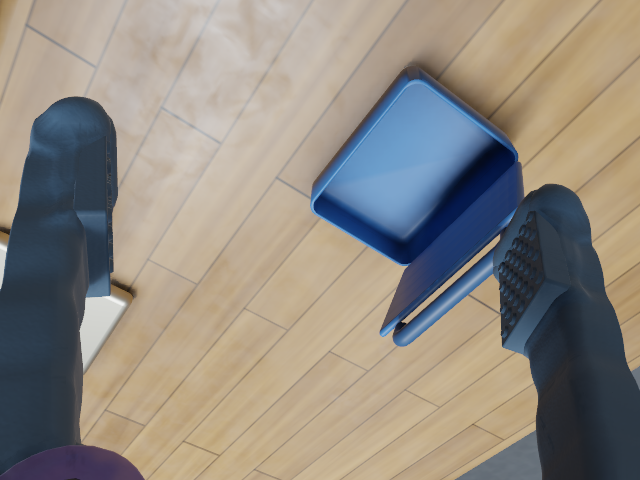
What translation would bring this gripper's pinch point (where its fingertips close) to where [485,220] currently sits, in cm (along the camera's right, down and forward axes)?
(11.7, -0.1, 23.3)

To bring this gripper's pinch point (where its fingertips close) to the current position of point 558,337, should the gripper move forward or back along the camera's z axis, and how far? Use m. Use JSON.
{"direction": "back", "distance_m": 0.034}

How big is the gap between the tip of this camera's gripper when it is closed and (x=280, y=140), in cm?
34.9

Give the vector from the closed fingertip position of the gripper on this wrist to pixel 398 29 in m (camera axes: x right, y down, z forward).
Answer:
(0.062, -0.155, 0.278)

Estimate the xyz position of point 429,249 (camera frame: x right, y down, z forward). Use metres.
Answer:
(0.097, 0.008, 0.459)

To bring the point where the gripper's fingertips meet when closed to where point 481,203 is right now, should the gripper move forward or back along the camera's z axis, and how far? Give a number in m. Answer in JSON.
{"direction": "forward", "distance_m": 0.282}

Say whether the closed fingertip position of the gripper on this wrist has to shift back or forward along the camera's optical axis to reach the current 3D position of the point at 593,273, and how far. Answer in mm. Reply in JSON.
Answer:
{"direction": "back", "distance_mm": 22}

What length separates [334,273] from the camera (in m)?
0.56

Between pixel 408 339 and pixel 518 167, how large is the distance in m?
0.16

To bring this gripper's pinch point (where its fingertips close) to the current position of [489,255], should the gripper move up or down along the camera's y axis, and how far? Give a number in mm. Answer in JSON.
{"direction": "down", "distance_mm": 23}

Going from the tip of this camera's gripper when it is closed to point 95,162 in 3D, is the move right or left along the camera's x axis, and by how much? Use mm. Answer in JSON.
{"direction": "left", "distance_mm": 46}

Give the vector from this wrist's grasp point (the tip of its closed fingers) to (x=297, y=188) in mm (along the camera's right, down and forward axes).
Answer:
(-22, -37, 367)

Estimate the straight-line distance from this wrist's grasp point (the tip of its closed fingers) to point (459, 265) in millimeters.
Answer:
239

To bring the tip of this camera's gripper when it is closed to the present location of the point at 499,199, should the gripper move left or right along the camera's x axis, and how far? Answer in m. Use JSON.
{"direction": "right", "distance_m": 0.130}

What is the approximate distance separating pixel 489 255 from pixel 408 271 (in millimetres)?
150

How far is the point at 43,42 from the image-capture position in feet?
1.41

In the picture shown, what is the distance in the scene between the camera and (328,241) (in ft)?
1.76

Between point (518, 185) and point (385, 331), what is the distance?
143 mm

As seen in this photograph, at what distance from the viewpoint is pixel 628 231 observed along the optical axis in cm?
51.7

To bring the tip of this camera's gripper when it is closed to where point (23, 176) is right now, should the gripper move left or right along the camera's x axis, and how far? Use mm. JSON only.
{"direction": "left", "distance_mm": 56}
